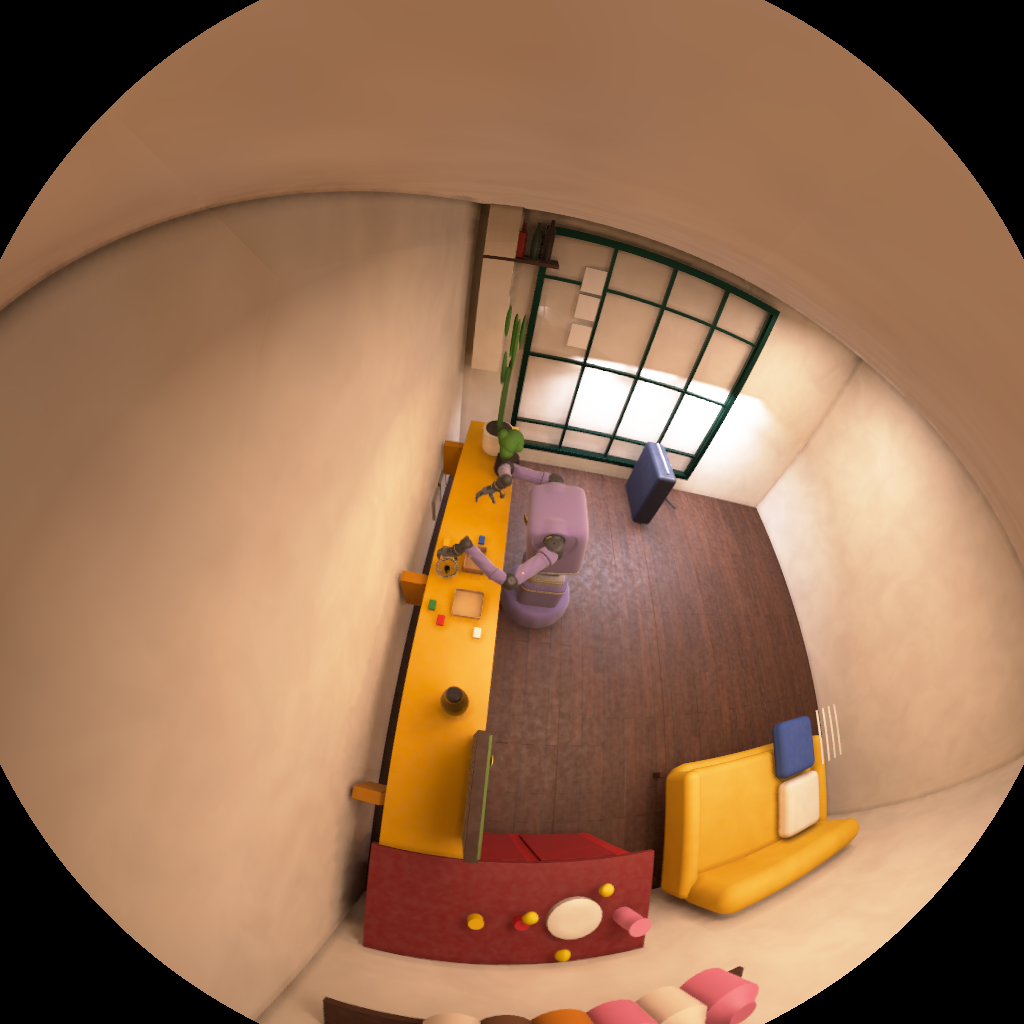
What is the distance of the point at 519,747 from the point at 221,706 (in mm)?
2144

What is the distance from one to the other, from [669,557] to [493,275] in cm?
311.8

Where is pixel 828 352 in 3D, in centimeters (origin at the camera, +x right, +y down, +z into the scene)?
(341.3, -172.0, 229.5)

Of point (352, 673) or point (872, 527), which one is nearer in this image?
point (352, 673)

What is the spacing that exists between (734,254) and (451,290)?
185.6 cm

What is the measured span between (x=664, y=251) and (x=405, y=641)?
3.722 meters

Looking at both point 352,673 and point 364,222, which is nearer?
point 364,222

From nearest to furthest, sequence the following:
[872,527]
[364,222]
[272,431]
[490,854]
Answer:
[272,431] < [364,222] < [490,854] < [872,527]

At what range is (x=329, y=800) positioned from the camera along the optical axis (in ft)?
2.941

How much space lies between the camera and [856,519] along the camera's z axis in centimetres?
235.4

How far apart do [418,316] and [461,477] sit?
1245 millimetres

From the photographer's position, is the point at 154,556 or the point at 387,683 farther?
the point at 387,683

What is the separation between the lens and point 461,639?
1.692 metres

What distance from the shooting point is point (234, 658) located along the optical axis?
506 mm

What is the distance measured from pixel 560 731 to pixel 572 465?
284.2cm

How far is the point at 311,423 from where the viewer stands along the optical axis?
0.754m

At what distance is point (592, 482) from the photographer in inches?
154.02

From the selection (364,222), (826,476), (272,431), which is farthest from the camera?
(826,476)

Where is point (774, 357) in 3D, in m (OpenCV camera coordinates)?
(2.682, -1.578, 2.546)

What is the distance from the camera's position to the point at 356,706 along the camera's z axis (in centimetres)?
129.8

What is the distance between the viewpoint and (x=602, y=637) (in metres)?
2.694

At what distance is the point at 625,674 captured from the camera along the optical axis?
2.494 meters

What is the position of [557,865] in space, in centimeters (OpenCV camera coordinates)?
(20.6, 160.3, 95.8)
